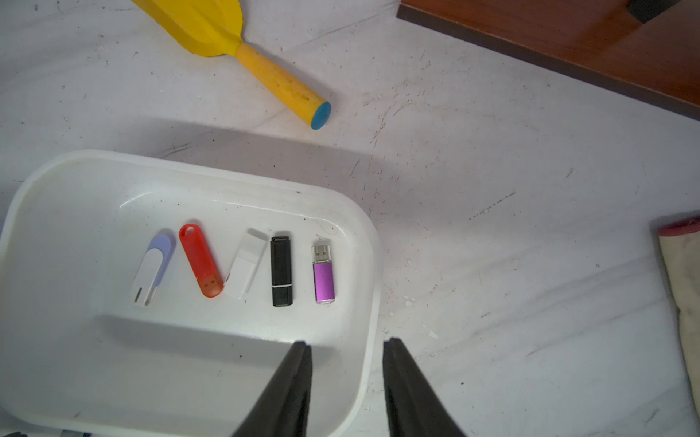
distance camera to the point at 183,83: 235 mm
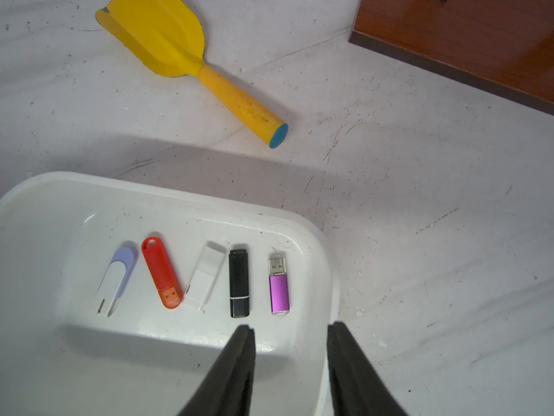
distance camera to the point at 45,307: 216 mm
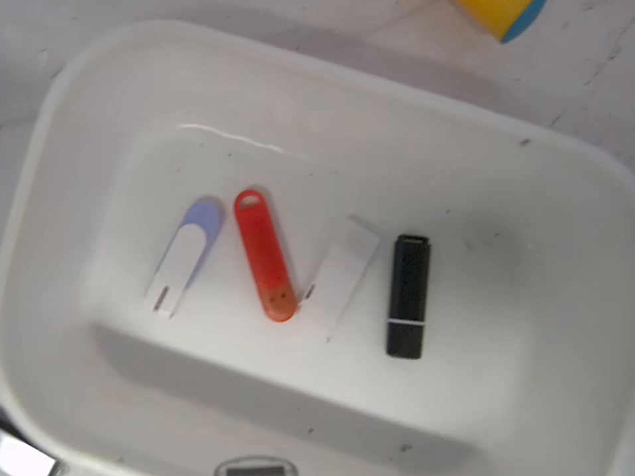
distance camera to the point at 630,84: 264 mm
